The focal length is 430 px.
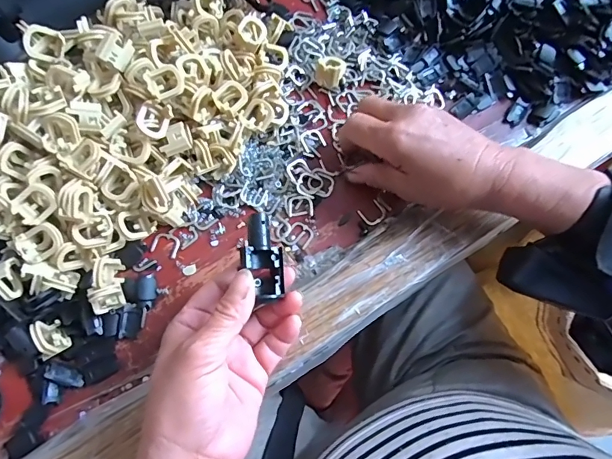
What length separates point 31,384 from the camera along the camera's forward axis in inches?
10.95

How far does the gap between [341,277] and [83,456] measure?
197mm

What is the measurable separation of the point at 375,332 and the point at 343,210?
0.19 meters

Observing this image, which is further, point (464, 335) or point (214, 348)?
point (464, 335)

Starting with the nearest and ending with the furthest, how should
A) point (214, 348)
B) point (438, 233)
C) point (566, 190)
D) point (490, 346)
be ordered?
point (214, 348) < point (566, 190) < point (438, 233) < point (490, 346)

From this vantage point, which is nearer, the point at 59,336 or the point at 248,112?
the point at 59,336

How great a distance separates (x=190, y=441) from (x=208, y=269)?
13.1 cm

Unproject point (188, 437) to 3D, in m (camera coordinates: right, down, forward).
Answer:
(-0.056, 0.100, 0.204)

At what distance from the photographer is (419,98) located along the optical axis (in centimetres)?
36.0

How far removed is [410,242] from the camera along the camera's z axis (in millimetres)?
312

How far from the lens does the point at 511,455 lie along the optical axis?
26.3 centimetres

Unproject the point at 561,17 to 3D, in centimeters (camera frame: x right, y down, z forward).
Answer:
(21.1, -17.6, 36.4)

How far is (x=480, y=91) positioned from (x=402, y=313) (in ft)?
0.74

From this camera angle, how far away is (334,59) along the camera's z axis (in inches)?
13.98

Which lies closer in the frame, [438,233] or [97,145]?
[97,145]

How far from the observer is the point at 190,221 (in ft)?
1.04

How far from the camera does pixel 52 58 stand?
11.35 inches

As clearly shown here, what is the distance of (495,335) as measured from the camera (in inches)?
17.49

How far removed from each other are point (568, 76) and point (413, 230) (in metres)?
0.20

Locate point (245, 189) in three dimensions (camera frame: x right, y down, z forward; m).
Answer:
(-0.046, -0.030, 0.325)

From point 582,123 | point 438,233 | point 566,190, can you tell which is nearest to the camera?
point 566,190

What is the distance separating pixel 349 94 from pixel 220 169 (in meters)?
0.13

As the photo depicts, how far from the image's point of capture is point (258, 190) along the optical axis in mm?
327
